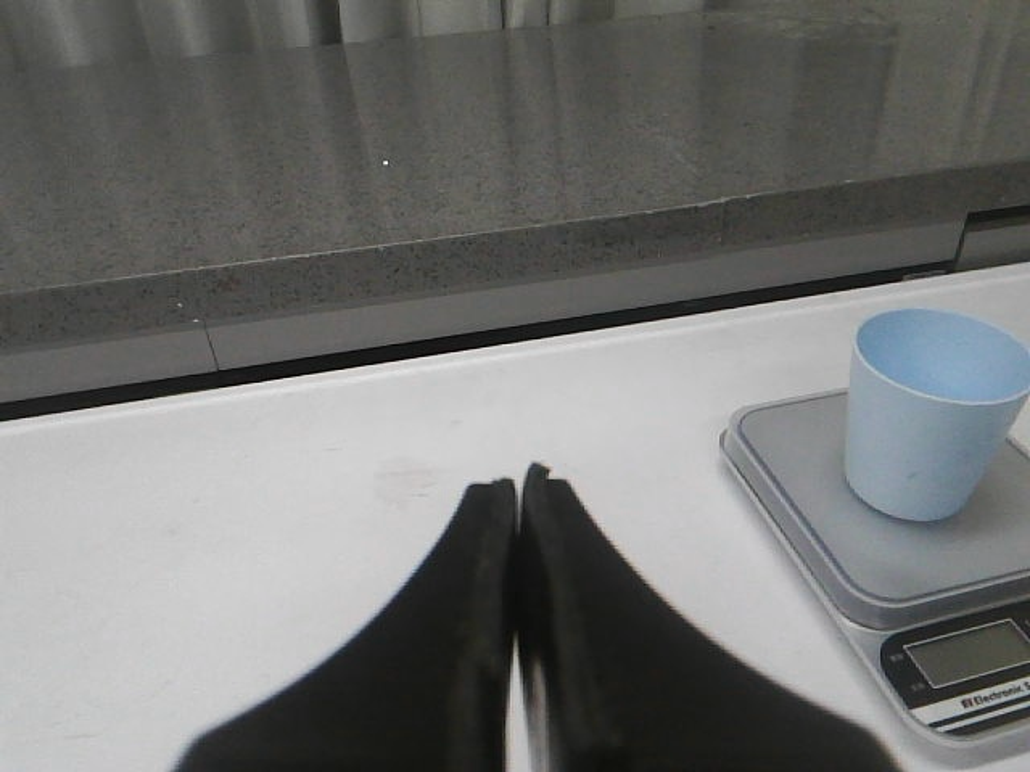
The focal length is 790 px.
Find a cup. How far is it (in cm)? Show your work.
Location: (906, 451)
Edge pixels: (927, 519), (945, 313)
Apparent size = √((945 - 927)² + (519 - 313)²) = 207 px
Actual size ≈ 9.9 cm
Depth = focal length × actual size / apparent size = 790 × 9.9 / 207 = 37.8 cm
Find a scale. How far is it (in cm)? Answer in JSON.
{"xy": [927, 599], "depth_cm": 34.6}
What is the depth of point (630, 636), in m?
0.076
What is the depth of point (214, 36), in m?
1.008
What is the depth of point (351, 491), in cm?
47.2
